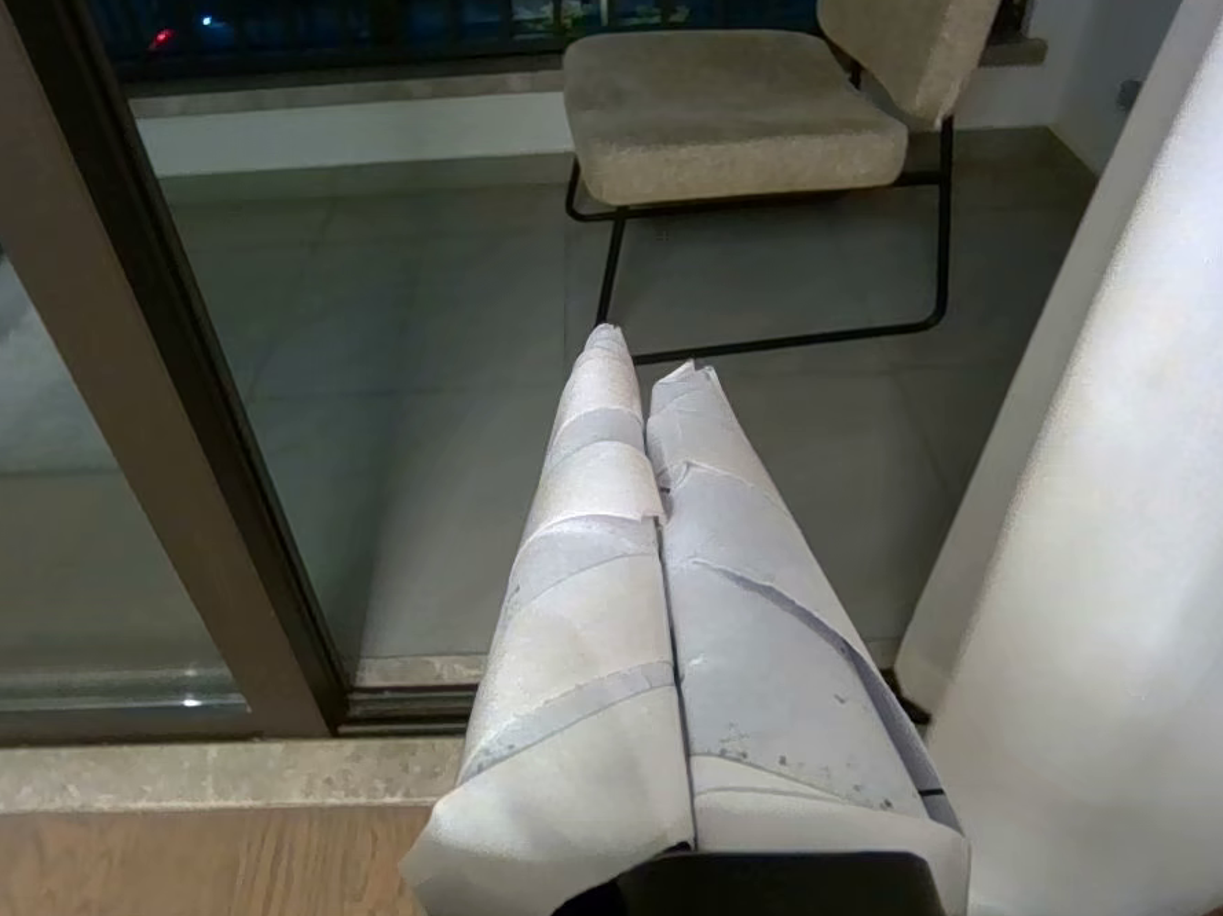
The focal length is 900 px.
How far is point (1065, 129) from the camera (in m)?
2.14
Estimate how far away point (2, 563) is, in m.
1.37
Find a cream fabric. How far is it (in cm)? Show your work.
Pixel: (713, 113)
Edges: (569, 124), (868, 100)
Apparent span = √((868 - 569)² + (124 - 100)²) = 300 px
Actual span ≈ 52.0 cm
Distance from the camera = focal length × actual span / apparent span = 900 × 52.0 / 300 = 156.0 cm
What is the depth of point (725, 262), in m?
1.91
